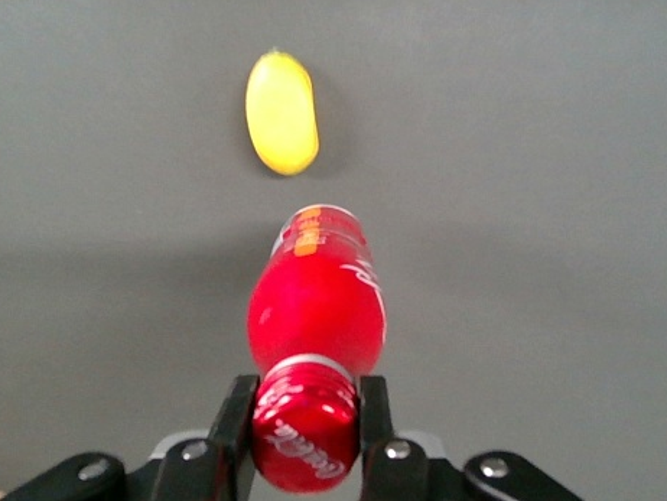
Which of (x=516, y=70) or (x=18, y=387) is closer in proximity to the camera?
(x=516, y=70)

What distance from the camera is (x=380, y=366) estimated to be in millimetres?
465

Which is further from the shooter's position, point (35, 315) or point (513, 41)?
point (35, 315)

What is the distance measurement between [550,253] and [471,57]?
16.8 cm

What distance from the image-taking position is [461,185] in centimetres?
43.2

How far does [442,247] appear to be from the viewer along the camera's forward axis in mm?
443

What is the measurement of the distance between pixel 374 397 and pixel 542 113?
35.1cm

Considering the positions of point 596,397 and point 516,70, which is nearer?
point 516,70

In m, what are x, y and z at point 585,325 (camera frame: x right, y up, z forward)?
(0.208, -0.062, 0.460)

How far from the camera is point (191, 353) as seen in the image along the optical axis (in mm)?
461

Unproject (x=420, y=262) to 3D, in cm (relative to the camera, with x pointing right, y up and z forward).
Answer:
(7.0, -0.9, 44.6)

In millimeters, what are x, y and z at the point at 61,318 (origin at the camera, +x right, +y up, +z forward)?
(-220, -54, 453)

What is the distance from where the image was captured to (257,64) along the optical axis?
408 millimetres

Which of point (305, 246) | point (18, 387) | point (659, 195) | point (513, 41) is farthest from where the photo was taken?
point (18, 387)

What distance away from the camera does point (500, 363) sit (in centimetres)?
46.6

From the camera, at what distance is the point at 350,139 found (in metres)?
0.42

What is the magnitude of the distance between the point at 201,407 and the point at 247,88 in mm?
263

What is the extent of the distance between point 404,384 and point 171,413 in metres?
0.20

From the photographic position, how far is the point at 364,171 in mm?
428

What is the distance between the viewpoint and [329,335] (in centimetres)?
16.4

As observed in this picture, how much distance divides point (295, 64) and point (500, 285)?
0.24 meters

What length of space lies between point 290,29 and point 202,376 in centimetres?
28.4

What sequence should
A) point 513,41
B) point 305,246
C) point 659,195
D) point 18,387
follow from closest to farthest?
point 305,246 → point 513,41 → point 659,195 → point 18,387
